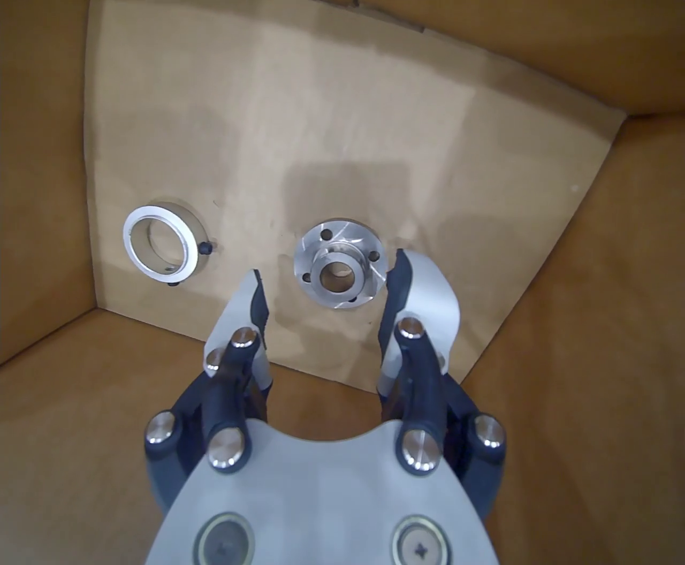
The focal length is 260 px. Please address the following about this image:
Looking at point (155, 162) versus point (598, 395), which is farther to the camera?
point (155, 162)

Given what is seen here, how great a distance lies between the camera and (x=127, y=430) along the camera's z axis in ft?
0.412

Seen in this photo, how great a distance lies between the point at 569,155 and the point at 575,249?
0.050 meters

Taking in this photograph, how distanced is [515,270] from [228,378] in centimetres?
16.4

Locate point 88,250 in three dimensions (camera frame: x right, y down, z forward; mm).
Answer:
(-176, -16, 174)

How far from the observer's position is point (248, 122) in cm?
13.4

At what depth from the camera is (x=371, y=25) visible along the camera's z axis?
0.112 metres

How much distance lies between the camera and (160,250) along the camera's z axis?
6.61 inches

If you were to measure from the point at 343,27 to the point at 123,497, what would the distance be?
0.237 meters

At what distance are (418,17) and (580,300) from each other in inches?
6.01

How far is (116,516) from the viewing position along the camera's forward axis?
94 millimetres

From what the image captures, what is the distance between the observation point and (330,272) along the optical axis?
0.158 meters

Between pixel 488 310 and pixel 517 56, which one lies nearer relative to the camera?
pixel 517 56

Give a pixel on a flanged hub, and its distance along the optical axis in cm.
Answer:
(340, 270), 15.8 cm

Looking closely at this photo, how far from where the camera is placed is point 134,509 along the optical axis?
9.9 cm

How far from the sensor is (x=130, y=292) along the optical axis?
0.184m

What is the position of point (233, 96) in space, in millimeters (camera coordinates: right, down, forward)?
(-53, -93, 129)

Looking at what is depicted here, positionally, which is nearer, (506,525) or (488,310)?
(506,525)
